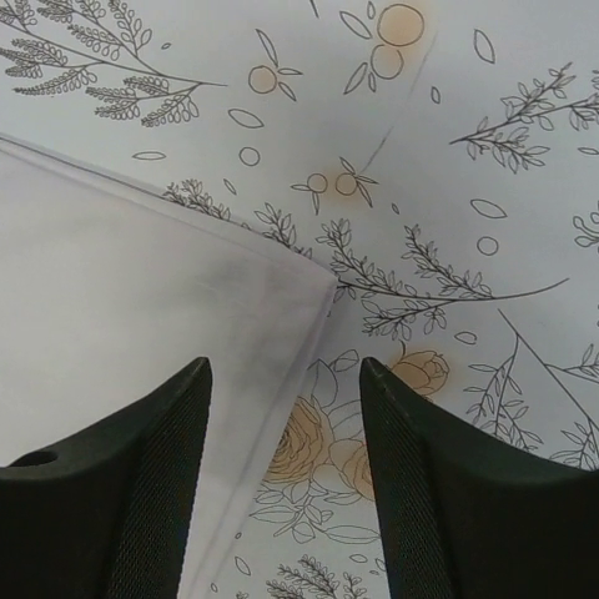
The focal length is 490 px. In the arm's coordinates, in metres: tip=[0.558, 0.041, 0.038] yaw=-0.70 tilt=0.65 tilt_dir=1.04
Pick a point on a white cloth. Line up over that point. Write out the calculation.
White cloth: pixel (54, 290)
Where the gripper would land: (292, 347)
Gap right in the image ≈ -0.087 m
Gap up in the image ≈ 0.017 m
Image right, in the arm's axes = (cos(yaw), sin(yaw)) = (cos(-0.70), sin(-0.70)) = (0.765, -0.644)
Image up, in the arm's axes = (-sin(yaw), cos(yaw)) = (0.644, 0.765)
Move = gap right · image right + gap up · image up = -0.087 · (0.765, -0.644) + 0.017 · (0.644, 0.765) = (-0.056, 0.069) m
New position = tip + move = (0.558, 0.041) + (-0.056, 0.069) = (0.502, 0.110) m
Distance to move = √((-0.056)² + 0.069²) = 0.089 m
Lined up already (within 0.02 m)? 0.089 ≥ 0.02, so no
